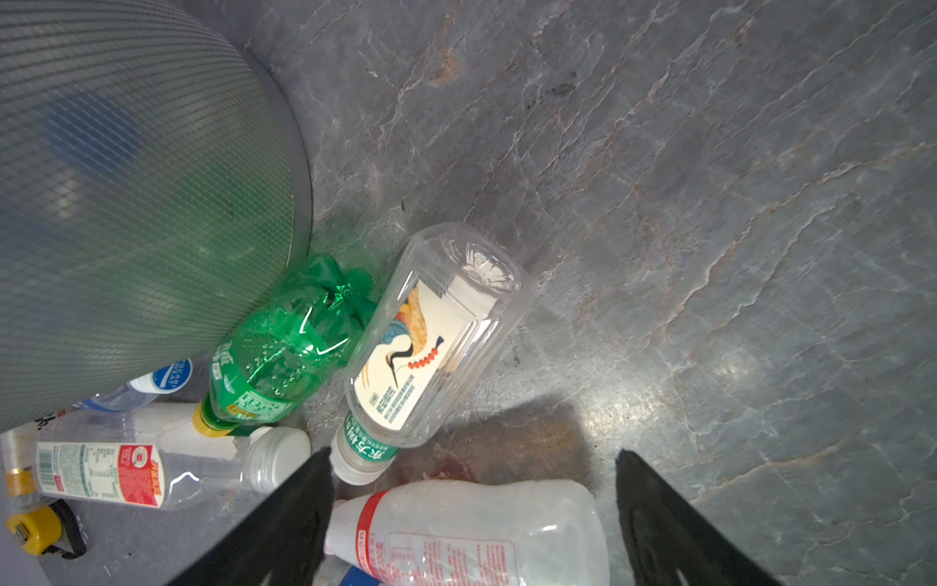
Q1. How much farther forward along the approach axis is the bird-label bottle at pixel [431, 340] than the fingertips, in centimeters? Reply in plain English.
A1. Roughly 5.5cm ahead of the tips.

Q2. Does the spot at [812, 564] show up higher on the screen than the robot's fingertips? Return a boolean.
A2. False.

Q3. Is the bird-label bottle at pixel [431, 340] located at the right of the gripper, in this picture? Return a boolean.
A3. False

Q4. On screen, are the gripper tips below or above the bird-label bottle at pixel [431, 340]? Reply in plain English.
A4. The gripper tips appear below the bird-label bottle at pixel [431, 340] in the photo.

